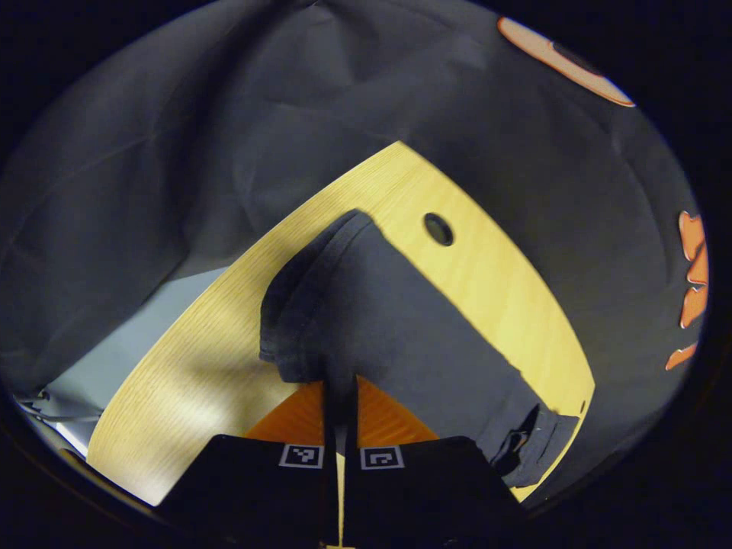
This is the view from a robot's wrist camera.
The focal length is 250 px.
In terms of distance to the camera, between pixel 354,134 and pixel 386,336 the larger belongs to pixel 354,134.
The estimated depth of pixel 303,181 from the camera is 49 centimeters.
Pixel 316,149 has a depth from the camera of 42 centimeters.
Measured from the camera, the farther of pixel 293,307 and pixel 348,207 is pixel 348,207.
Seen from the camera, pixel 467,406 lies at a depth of 21 centimeters.
